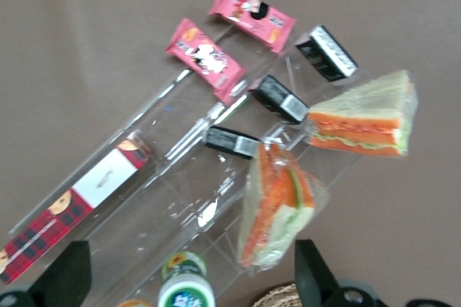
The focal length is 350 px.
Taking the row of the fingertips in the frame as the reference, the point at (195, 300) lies below it.
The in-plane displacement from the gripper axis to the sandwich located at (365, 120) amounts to 16.0cm to the right and 3.0cm up.
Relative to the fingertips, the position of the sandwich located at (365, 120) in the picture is higher.
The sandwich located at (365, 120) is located 26.3cm from the end effector's fingertips.
